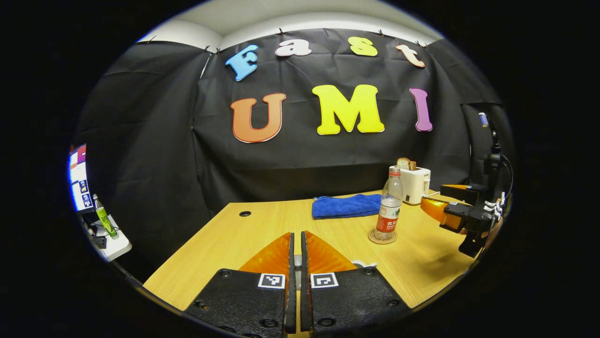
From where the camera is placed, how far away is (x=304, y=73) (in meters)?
0.64

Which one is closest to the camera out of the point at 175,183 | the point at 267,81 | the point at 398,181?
the point at 398,181

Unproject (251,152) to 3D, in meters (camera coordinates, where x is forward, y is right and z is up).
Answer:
(0.699, -0.228, 0.107)

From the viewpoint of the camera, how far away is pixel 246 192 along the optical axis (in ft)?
2.44

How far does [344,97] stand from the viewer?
0.63 metres

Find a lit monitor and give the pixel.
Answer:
[78, 178]

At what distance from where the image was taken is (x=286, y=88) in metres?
0.67

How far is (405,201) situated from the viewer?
51.7 centimetres

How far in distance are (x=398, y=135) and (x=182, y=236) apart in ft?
4.20

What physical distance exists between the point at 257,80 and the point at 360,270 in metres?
0.93

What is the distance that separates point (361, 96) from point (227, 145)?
29.08 inches

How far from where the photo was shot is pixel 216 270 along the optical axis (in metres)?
0.24

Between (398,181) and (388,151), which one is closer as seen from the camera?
(398,181)

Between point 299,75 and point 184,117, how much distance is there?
0.68 meters

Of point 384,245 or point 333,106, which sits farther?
point 333,106

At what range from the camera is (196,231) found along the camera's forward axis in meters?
0.64

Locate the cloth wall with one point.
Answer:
[154,155]

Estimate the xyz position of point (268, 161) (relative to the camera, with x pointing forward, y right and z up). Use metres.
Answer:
(0.695, -0.139, 0.056)

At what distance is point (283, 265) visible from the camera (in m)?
0.08
